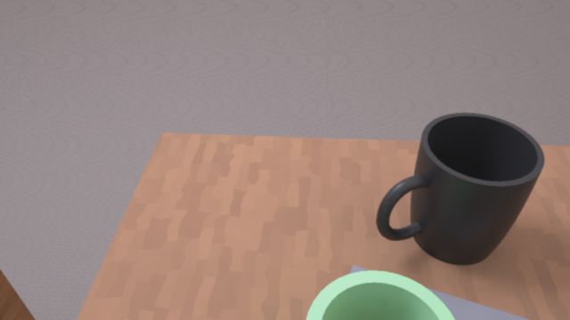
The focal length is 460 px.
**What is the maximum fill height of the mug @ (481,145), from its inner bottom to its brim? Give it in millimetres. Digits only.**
93

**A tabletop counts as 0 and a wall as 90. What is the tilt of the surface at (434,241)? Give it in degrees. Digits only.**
82

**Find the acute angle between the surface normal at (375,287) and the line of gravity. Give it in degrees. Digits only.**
90

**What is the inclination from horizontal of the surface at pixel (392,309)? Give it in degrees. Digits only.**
90

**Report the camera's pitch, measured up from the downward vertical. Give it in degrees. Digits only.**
49

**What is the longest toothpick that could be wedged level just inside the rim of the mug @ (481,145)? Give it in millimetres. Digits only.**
76

